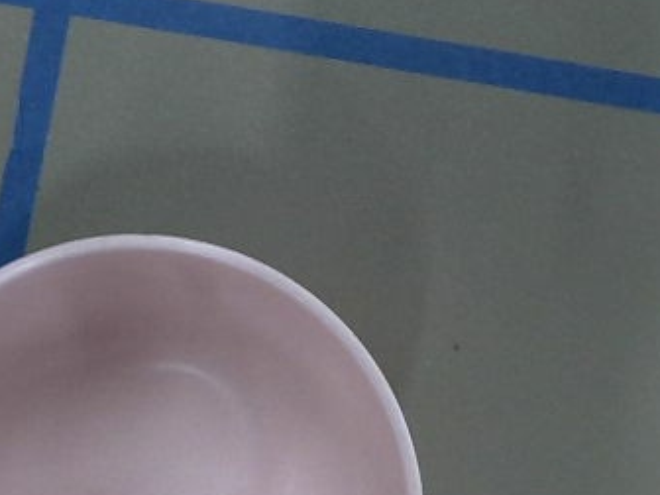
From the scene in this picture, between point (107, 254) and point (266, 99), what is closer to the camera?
point (107, 254)

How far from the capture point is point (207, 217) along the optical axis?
248 millimetres

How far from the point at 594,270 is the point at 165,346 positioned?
11.9cm

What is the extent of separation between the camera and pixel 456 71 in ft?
0.824

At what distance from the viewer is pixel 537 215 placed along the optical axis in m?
0.254

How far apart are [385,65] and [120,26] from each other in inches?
2.91

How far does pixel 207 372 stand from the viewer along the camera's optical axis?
0.249m

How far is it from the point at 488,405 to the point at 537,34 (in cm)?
10.3

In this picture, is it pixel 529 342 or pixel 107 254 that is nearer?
pixel 107 254

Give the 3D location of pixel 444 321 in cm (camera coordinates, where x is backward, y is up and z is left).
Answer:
(-25.3, -2.0, -3.1)

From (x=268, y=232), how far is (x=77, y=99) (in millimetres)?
64

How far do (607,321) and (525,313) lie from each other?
0.075ft

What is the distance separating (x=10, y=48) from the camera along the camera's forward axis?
243mm

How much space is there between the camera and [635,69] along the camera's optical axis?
0.835 ft

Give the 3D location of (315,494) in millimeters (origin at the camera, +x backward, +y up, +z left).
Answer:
(-229, -61, 4)

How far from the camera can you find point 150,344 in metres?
0.241

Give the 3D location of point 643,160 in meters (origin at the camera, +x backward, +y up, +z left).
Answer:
(-0.255, 0.024, -0.087)

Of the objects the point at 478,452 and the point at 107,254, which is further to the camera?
the point at 478,452

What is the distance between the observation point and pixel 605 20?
254 millimetres

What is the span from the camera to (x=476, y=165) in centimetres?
25.2
